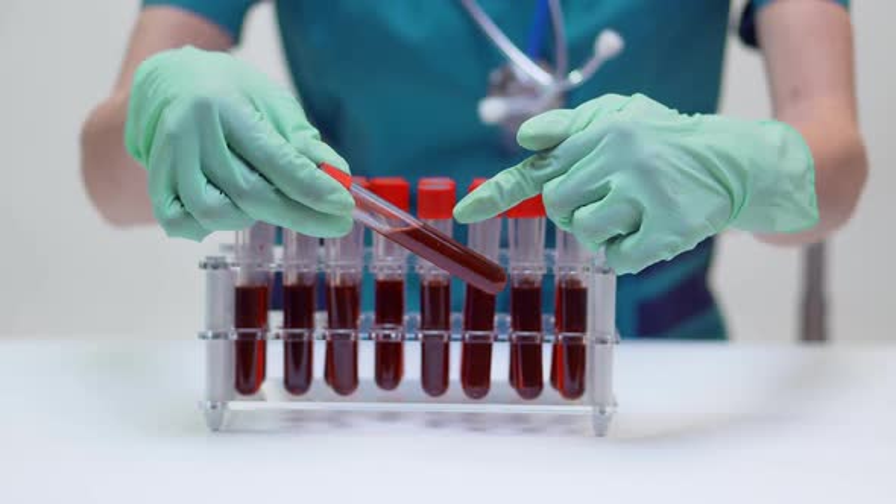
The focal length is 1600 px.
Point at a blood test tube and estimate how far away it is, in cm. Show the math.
Position in the image: (435, 287)
Opposite edges: (435, 396), (436, 178)
Size in pixels = √((436 - 435)² + (396 - 178)²) = 218 px
Real size ≈ 12.9 cm
Distance from the camera = focal length · real size / size in pixels = 1600 · 12.9 / 218 = 94.7 cm
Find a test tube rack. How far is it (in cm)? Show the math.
Position in the image: (409, 389)
Opposite edges: (205, 355), (612, 368)
Size in pixels = √((612 - 205)² + (368 - 355)²) = 407 px
Real size ≈ 24.0 cm
Distance from the camera = focal length · real size / size in pixels = 1600 · 24.0 / 407 = 94.3 cm
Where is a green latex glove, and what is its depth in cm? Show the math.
Position in the image: (655, 179)
Opposite edges: (460, 201), (813, 179)
Size in pixels = √((813 - 460)² + (201 - 179)²) = 354 px
Real size ≈ 20.1 cm
Distance from the camera = focal length · real size / size in pixels = 1600 · 20.1 / 354 = 90.8 cm
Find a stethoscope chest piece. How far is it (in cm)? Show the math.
Position in the image: (515, 99)
Opposite edges: (479, 110), (562, 93)
Size in pixels = √((562 - 479)² + (110 - 93)²) = 85 px
Real size ≈ 6.2 cm
Distance from the camera = focal length · real size / size in pixels = 1600 · 6.2 / 85 = 116.7 cm
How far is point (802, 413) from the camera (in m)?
1.001
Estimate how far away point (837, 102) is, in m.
1.118
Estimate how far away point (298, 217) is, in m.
0.906
